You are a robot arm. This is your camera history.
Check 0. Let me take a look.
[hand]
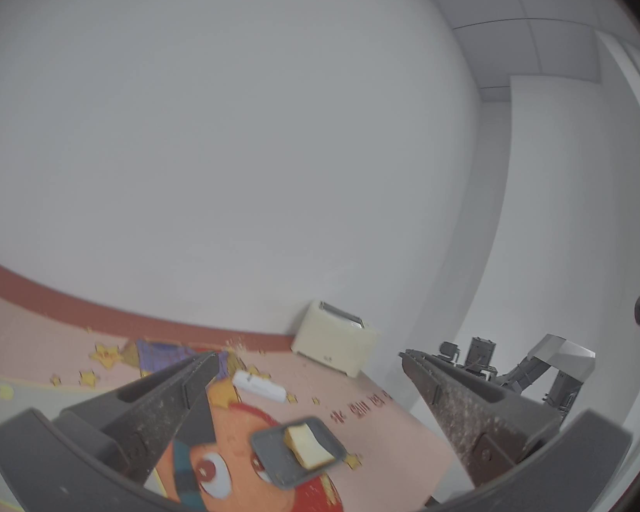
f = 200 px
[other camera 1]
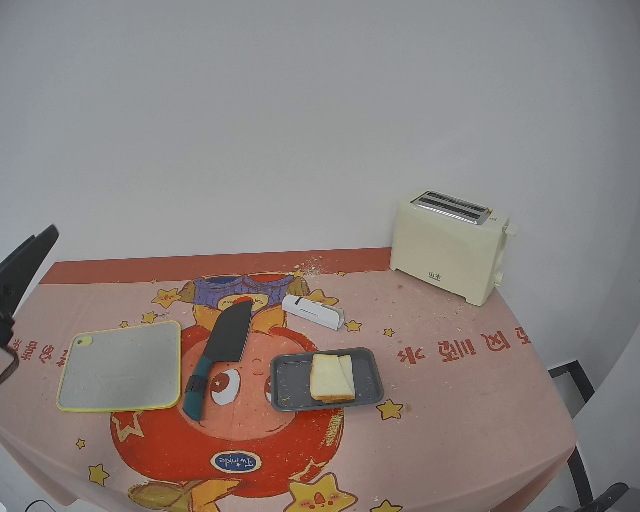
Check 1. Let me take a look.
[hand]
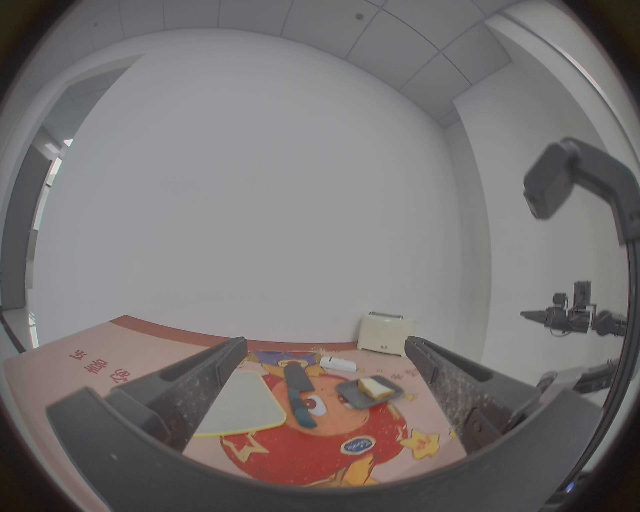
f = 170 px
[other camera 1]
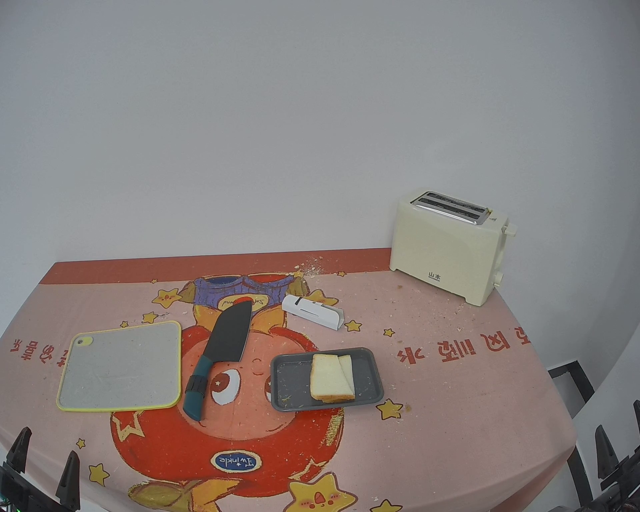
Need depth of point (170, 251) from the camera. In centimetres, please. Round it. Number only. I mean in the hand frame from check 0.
41
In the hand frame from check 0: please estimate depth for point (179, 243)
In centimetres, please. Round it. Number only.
43
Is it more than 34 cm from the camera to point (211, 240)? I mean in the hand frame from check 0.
Yes
